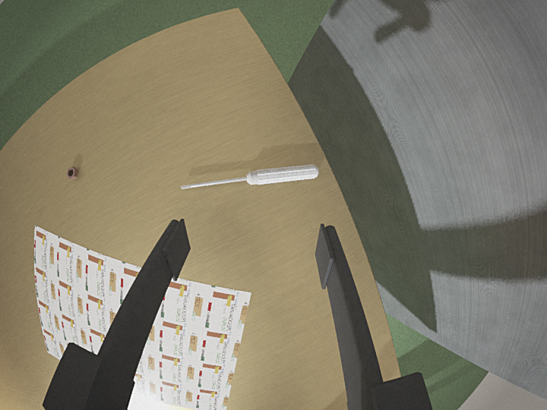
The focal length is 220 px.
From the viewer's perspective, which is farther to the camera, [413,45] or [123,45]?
[123,45]

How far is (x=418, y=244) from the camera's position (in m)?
0.391

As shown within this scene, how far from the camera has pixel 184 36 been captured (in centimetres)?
20.1

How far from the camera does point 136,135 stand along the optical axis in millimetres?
192

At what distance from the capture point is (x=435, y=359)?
114.8 centimetres

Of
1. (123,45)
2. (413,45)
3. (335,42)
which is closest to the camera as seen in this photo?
(413,45)

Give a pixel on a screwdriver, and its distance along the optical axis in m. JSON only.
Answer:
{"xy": [268, 176], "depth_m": 0.207}

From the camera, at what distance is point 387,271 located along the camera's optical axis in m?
0.549

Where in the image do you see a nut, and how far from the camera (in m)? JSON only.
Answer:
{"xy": [70, 171], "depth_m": 0.171}

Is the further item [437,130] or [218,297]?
[437,130]

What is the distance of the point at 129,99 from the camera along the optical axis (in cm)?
18.9

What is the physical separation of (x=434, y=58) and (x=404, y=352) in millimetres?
1625

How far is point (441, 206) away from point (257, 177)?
319 mm

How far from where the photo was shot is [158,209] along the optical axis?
0.198 meters

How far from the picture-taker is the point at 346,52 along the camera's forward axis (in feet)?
1.062

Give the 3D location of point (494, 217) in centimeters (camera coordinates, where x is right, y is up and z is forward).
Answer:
(31.7, -1.8, 19.8)

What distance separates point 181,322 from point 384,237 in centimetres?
49.5

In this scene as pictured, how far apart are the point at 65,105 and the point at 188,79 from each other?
176 millimetres

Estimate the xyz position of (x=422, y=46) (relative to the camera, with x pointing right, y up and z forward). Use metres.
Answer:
(0.202, 0.215, 0.191)
